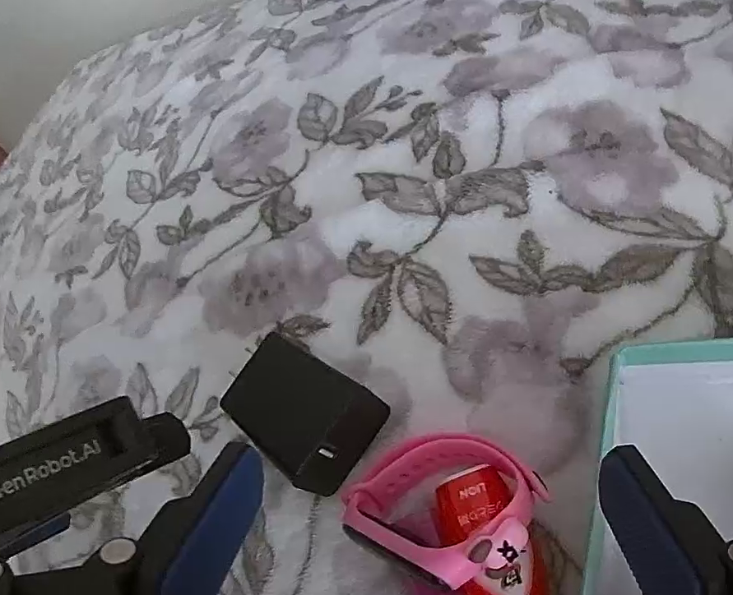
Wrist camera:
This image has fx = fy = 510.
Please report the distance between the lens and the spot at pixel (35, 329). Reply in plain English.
The photo places the spot at pixel (35, 329) at a depth of 32.7 cm.

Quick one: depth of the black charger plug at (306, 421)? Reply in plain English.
The black charger plug at (306, 421) is at a depth of 17.1 cm.

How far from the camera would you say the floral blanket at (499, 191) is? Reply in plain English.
The depth of the floral blanket at (499, 191) is 21.6 cm.

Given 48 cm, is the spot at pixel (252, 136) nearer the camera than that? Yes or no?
Yes

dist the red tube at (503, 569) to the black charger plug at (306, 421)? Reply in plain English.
The distance separating the red tube at (503, 569) and the black charger plug at (306, 421) is roughly 8.2 cm.

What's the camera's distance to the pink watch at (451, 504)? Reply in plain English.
In this image, the depth of the pink watch at (451, 504) is roughly 14.8 cm.

